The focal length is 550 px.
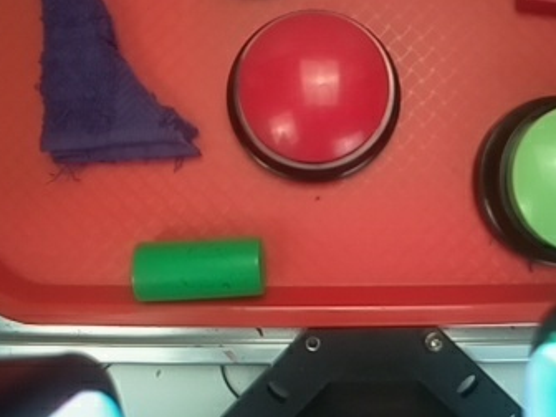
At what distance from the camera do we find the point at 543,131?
243 millimetres

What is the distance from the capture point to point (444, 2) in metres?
0.279

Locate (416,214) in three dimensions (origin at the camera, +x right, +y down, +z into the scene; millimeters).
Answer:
(71, 3, 277)

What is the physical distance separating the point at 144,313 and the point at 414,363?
5.24 inches

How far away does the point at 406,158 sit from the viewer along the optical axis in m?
0.279

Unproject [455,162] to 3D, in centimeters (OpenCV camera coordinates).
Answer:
(9.2, -2.3, 27.6)

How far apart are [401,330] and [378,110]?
0.107 metres

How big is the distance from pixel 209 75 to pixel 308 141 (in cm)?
7.3

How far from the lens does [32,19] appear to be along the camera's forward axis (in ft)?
0.976

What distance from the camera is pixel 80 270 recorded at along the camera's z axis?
0.291m

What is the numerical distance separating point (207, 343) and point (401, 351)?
0.098 m

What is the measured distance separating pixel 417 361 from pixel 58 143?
21.1 centimetres

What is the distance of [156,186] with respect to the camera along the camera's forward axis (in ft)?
0.947

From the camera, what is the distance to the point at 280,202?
28.3 centimetres

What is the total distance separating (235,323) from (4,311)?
0.116 meters

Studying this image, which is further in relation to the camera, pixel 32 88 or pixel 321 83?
pixel 32 88

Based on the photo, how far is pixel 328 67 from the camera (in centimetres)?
24.7

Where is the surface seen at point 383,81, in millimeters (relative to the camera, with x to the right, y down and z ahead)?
(49, -59, 252)

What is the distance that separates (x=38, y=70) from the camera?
0.296m
